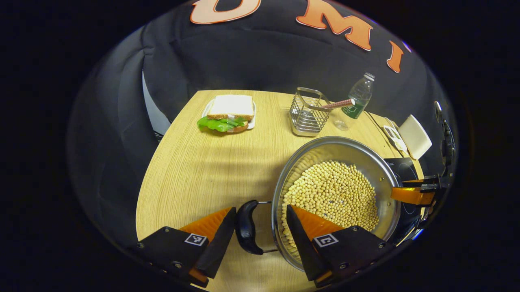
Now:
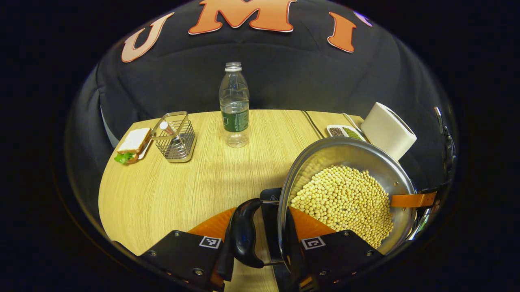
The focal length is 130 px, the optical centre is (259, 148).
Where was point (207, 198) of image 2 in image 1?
[196, 181]
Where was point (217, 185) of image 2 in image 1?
[210, 168]
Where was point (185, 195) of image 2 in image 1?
[175, 175]
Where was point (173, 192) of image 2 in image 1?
[163, 172]
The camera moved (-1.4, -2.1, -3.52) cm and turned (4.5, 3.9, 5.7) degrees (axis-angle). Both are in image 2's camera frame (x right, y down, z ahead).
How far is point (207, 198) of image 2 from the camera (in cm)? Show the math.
Same point in image 1: (196, 181)
Lens distortion: too large to triangulate
Estimated depth ≈ 22.9 cm
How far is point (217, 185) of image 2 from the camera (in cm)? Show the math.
Same point in image 1: (210, 168)
Lens distortion: too large to triangulate
Estimated depth ≈ 25.2 cm
